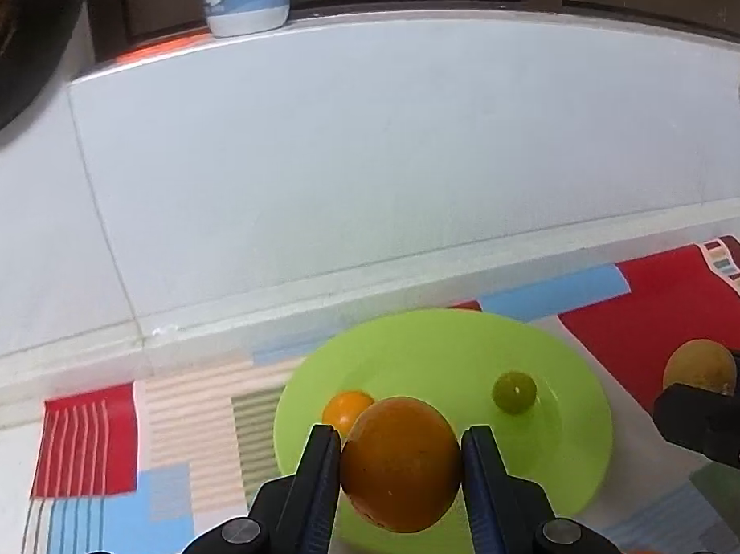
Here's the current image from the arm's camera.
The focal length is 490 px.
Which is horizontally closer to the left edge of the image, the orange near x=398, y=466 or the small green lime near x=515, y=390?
the orange
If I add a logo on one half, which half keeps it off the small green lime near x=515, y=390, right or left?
left
